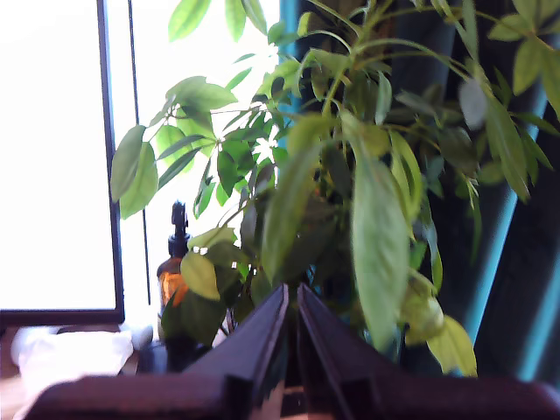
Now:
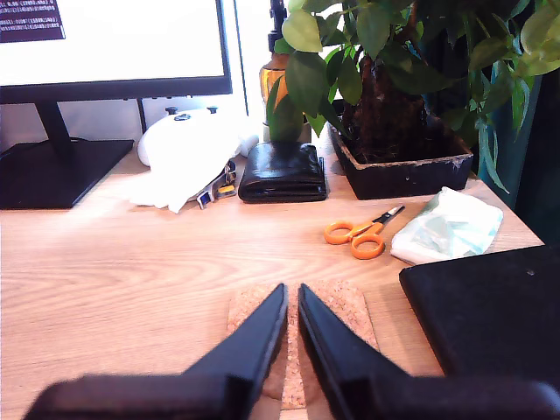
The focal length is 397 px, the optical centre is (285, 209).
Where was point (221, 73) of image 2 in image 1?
[113, 307]
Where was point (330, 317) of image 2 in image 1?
on the gripper
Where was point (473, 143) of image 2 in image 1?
hidden
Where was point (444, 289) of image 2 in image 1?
out of view
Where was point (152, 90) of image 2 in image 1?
[36, 319]
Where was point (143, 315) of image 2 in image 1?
out of view
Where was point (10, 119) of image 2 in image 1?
out of view
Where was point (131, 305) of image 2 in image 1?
out of view
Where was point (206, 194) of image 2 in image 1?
out of view
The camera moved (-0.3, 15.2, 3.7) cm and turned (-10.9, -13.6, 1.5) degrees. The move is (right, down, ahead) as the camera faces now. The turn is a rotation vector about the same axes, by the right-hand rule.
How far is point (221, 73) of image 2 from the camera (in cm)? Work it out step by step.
In image 1: (113, 307)
Lens distortion: small
Without the rotation = (113, 307) rotated by (10.9, 13.6, -1.5) degrees = (221, 228)
Shift in y = 228 - 73 = 155 px
Pixels from centre = 228 - 209 = 19 px
Depth = (focal length * move down - pixels from centre * move ahead) / shift = (397 * 15.2 - 19 * 3.7) / 155 = (6034.4 - 70.3) / 155 = 5964.1 / 155 = 38.5 cm
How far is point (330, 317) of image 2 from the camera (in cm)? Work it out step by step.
In image 1: it moves with the camera, so can't triangulate
Estimated depth ~ 10.4 cm
